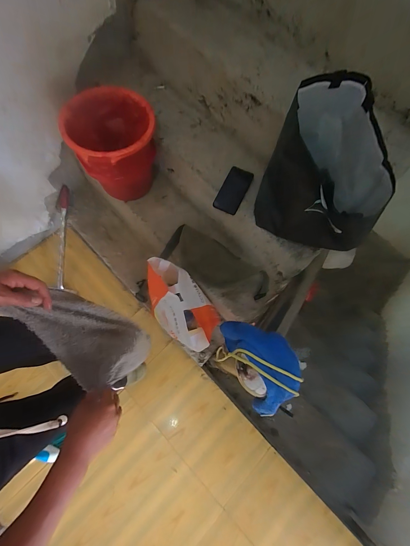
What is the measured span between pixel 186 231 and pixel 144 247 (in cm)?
32.3

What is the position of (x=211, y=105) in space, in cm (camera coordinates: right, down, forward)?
(2.3, -56.5, 84.7)

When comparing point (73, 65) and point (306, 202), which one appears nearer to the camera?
point (306, 202)

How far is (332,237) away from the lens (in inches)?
24.51

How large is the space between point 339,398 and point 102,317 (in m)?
1.415

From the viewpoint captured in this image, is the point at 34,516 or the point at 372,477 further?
the point at 372,477

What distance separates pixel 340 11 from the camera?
0.580m

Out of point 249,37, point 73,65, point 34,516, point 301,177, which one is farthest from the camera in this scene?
point 73,65

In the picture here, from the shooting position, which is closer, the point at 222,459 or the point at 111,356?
the point at 111,356

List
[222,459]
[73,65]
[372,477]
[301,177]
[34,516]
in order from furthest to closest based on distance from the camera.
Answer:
[372,477], [222,459], [73,65], [301,177], [34,516]

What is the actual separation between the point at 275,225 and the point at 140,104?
0.585m

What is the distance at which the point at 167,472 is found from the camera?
1007 mm

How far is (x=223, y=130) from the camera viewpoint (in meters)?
0.868

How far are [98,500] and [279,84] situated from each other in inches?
61.48

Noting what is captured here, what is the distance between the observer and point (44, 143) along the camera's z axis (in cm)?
100.7

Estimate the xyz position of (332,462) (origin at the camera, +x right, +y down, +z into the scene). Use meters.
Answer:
(0.611, 0.906, 1.202)

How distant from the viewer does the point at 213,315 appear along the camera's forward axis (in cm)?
85.1

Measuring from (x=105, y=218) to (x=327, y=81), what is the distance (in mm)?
1057

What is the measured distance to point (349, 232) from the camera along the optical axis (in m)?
0.574

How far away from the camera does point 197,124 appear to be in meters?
0.893

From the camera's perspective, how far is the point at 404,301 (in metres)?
2.271

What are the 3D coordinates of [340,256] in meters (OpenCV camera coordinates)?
(0.793, -0.096, 1.475)

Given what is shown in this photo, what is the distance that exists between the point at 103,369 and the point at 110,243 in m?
0.763
